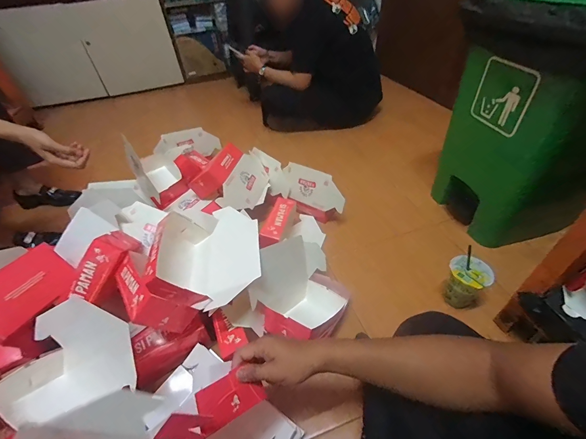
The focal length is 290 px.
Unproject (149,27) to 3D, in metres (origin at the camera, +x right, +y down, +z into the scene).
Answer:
(-0.955, -1.274, 1.907)

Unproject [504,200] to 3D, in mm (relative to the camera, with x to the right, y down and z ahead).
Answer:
(667, -61, 907)

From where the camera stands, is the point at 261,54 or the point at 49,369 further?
the point at 261,54

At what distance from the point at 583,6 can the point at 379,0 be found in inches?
73.40

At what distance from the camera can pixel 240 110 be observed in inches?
68.40

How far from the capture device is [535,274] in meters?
0.565

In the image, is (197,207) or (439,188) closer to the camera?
(197,207)

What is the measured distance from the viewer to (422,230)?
95.7cm

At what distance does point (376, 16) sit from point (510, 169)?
171.1cm

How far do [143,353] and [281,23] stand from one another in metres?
1.373

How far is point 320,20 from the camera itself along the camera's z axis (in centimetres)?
125.6

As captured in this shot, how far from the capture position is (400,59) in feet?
6.403

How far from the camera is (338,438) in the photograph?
0.566 m

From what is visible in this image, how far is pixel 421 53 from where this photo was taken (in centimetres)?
175.8

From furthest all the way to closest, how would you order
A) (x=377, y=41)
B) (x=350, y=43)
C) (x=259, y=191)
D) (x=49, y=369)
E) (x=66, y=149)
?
1. (x=377, y=41)
2. (x=350, y=43)
3. (x=259, y=191)
4. (x=66, y=149)
5. (x=49, y=369)

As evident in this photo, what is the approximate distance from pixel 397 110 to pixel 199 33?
1.512 m

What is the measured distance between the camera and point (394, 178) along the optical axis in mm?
1170

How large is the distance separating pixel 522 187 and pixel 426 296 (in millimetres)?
440

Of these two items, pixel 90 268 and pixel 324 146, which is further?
pixel 324 146

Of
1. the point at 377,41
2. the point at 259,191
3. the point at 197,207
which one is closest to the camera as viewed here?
the point at 197,207

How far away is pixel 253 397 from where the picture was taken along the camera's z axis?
1.337 ft

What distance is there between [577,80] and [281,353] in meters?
0.742

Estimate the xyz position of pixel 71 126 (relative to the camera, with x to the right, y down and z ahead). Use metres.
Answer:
(-1.356, -0.570, 1.762)
